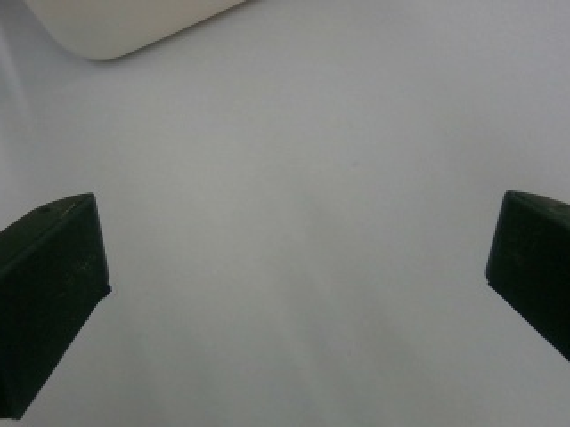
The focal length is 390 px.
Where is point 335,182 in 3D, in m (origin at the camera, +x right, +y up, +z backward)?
(0.028, 0.017, -0.219)

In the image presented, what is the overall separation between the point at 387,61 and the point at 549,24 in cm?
11.4

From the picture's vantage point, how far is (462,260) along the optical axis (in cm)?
20.7

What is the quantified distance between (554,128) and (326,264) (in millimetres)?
161

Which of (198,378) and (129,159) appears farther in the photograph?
(129,159)

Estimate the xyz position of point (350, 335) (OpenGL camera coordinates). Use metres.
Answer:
(0.032, -0.060, -0.193)

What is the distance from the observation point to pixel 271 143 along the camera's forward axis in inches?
8.91

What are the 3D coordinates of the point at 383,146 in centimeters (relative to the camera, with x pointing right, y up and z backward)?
(5.7, 3.9, -22.8)

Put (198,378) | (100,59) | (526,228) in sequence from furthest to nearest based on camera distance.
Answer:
(100,59)
(198,378)
(526,228)

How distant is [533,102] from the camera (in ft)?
0.790

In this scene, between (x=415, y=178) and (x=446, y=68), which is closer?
(x=415, y=178)

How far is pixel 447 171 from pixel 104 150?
19.9 cm

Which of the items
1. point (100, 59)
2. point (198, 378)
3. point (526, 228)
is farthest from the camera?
point (100, 59)

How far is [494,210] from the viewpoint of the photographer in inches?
8.53

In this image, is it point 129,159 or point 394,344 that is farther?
point 129,159

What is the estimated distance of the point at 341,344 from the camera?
19.1 cm

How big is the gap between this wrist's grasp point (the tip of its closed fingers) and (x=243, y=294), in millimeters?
95

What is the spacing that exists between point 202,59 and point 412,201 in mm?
156

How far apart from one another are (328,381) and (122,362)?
0.101 m

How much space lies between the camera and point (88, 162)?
0.219 m

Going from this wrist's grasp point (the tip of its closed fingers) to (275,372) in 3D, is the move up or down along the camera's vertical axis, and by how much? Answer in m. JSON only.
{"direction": "down", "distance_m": 0.070}

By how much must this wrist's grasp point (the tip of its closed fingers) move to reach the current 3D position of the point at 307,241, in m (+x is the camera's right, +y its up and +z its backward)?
(0.008, -0.008, -0.095)

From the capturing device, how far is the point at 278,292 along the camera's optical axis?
0.198 metres

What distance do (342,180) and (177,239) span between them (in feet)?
0.318

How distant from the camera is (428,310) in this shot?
198 millimetres

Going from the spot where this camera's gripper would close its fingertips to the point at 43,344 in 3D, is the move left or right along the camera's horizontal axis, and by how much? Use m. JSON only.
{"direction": "left", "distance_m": 0.046}

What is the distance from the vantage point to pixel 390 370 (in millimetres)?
188
